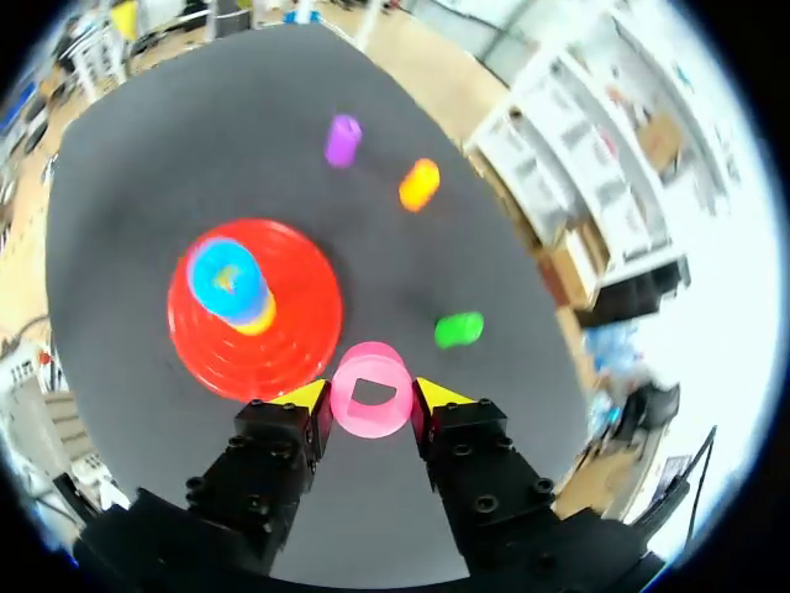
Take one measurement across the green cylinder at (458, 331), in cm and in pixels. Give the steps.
Physical span ≈ 3.2 cm
Edge pixels: (456, 314), (461, 345)
Span in pixels = √((461 − 456)² + (345 − 314)²) = 31 px
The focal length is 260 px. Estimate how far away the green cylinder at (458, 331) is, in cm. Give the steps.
Distance = focal length × physical span ÷ span in pixels = 260 × 3.2 ÷ 31 = 26.8 cm
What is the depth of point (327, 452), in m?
0.223
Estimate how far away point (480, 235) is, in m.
0.340
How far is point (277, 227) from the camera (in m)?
0.233
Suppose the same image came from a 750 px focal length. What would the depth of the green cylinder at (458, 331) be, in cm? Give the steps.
Distance = focal length × physical span ÷ span in pixels = 750 × 3.2 ÷ 31 = 77.4 cm
